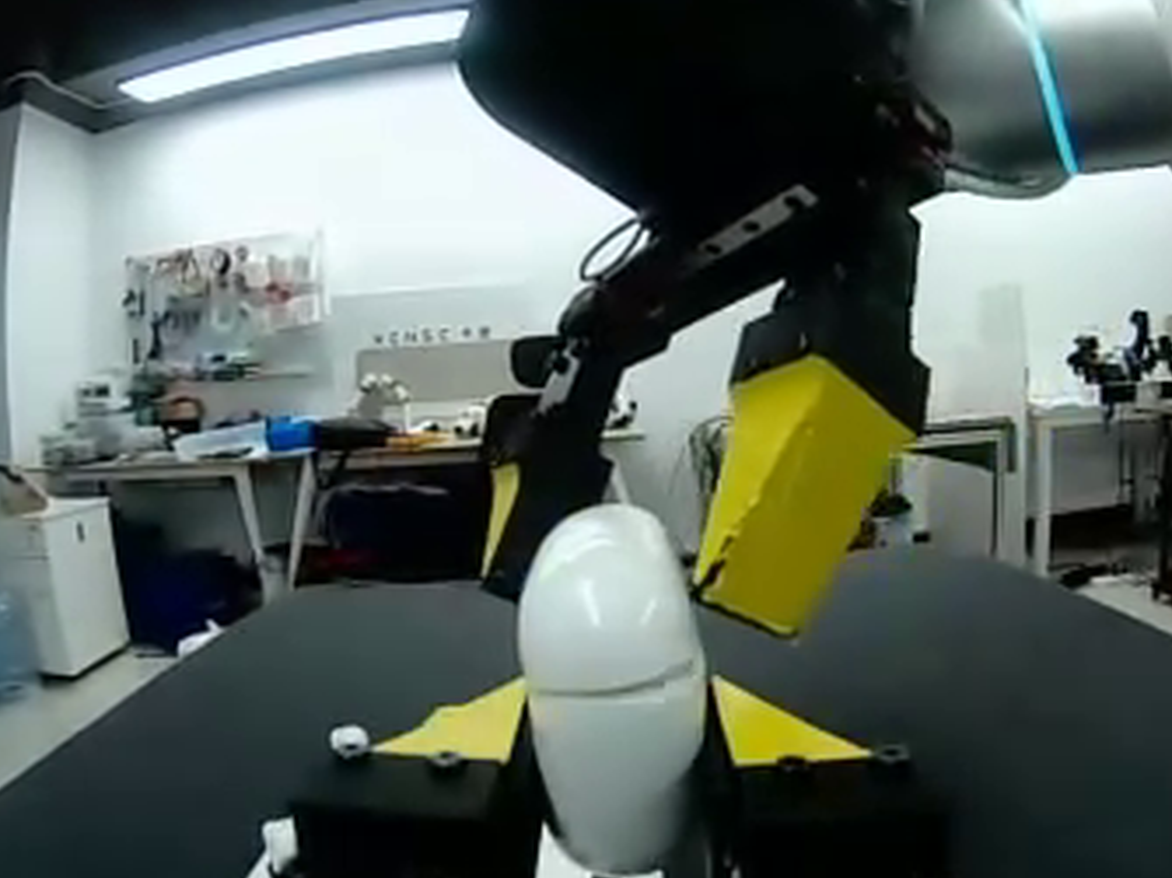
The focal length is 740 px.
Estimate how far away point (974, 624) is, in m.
0.48
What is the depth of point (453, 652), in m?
0.50
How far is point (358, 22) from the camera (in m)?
2.57
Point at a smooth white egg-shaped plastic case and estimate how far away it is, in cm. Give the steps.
Location: (617, 645)
Edges: (525, 704), (709, 676)
Apparent size = sqrt((709 - 525)^2 + (704 - 676)^2) = 186 px
Actual size: about 2.6 cm
Depth = focal length * actual size / apparent size = 740 * 2.6 / 186 = 10.3 cm
